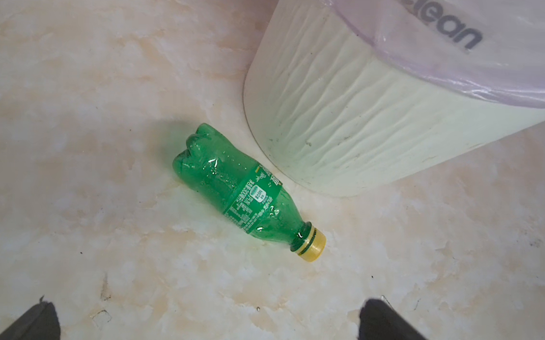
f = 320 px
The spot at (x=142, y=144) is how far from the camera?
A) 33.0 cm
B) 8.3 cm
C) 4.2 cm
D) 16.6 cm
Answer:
A
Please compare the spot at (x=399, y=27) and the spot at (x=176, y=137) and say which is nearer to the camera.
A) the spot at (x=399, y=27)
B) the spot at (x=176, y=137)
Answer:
A
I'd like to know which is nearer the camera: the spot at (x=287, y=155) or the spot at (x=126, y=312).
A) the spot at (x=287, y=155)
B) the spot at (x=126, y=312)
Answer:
B
